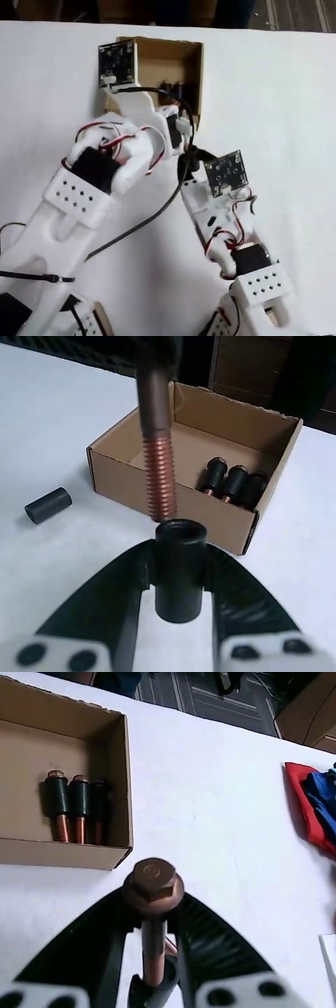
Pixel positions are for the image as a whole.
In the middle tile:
Can I get the width of the loose black sleeve seen at x=48, y=504? Give it in millimeters. Answer in a sentence.
The real width of the loose black sleeve seen at x=48, y=504 is roughly 18 mm.
How far back from the lens is the box seen at x=201, y=514? Give it in millimeters. Answer in a sentence.
The distance between the camera and the box seen at x=201, y=514 comes out to 255 mm.
distance the loose black sleeve seen at x=48, y=504 and the box seen at x=201, y=514
Give it in millimeters. Answer in a sentence.
The vector from the loose black sleeve seen at x=48, y=504 to the box seen at x=201, y=514 has a length of 129 mm.
